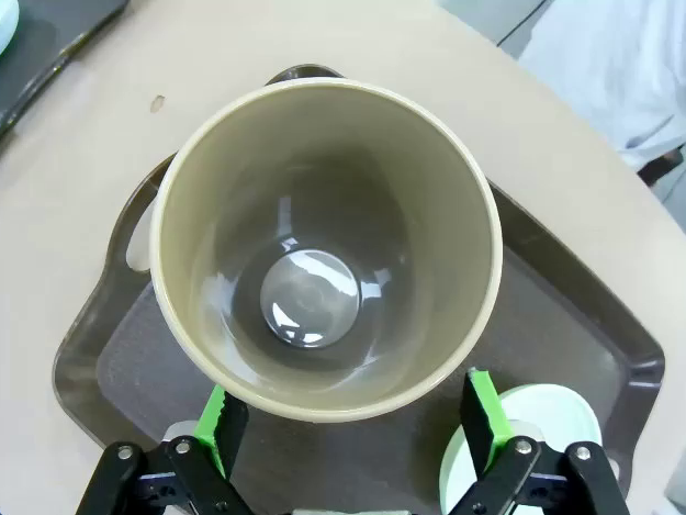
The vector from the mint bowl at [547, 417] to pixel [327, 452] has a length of 5.5 in.
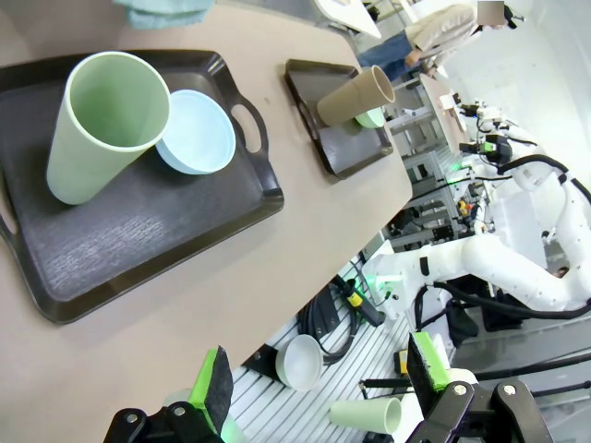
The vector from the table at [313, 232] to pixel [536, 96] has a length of 173.3 in.
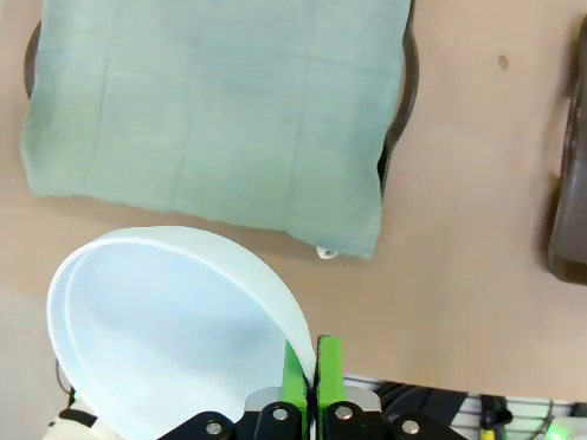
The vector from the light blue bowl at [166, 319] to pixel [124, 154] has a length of 12.2 in.
